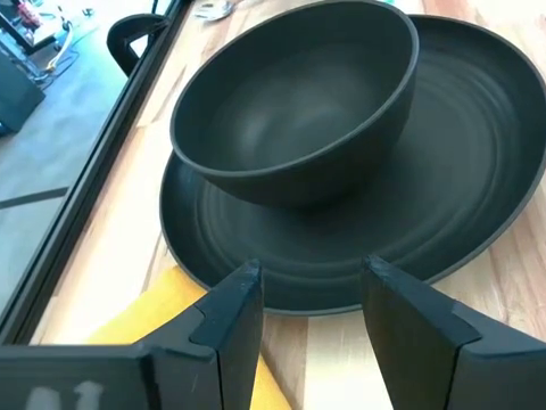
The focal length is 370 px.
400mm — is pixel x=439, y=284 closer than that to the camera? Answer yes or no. Yes
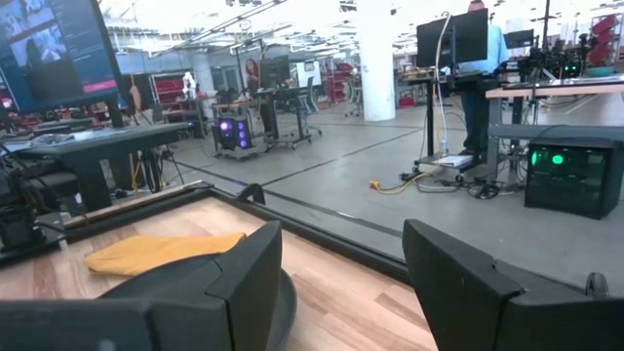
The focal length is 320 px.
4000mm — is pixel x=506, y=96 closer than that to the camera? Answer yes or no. Yes
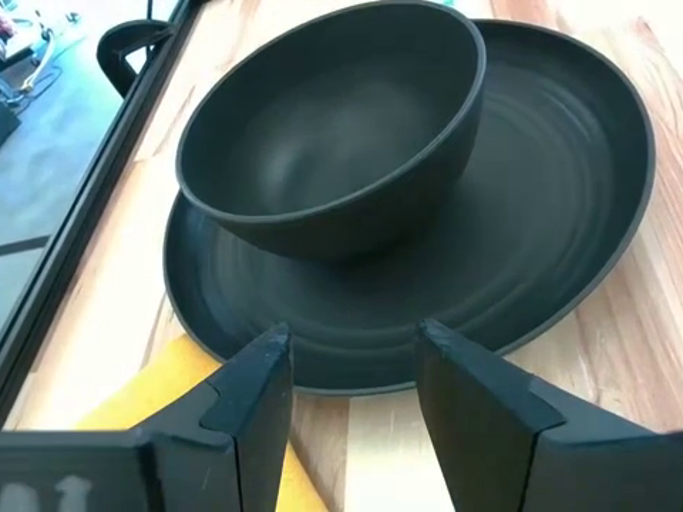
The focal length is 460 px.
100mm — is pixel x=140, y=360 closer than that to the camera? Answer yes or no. No
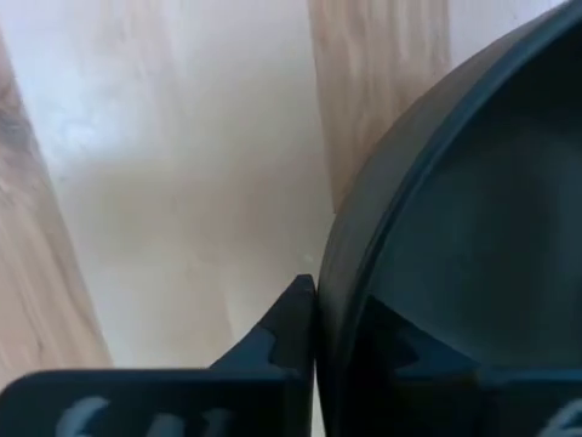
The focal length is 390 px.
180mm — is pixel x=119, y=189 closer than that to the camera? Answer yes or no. Yes
